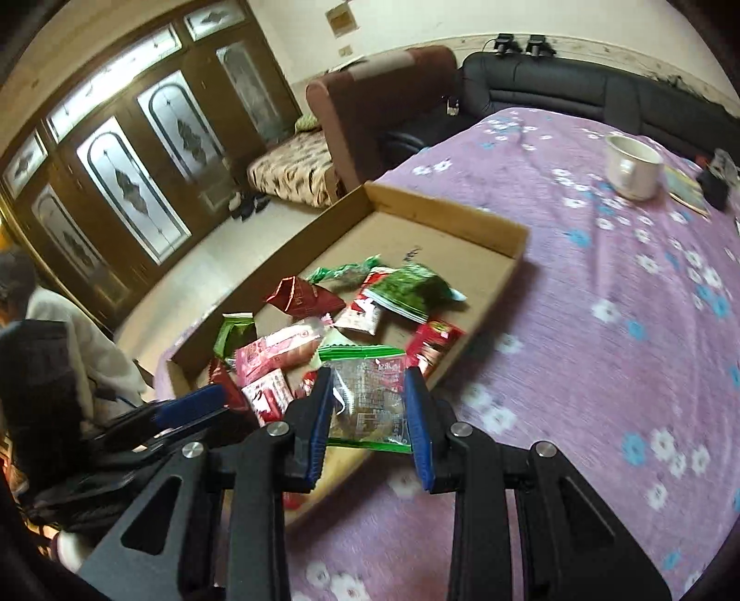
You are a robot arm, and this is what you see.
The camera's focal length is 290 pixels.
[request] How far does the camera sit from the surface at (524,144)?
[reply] The surface at (524,144) sits about 35.4 centimeters away.
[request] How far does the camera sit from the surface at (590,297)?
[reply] The surface at (590,297) sits about 17.8 centimeters away.
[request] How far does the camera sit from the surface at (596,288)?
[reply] The surface at (596,288) sits about 18.0 centimeters away.
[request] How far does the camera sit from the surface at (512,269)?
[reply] The surface at (512,269) sits about 18.3 centimeters away.
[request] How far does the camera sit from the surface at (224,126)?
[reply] The surface at (224,126) sits about 216.9 centimeters away.
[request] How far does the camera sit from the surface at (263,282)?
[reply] The surface at (263,282) sits about 28.0 centimeters away.
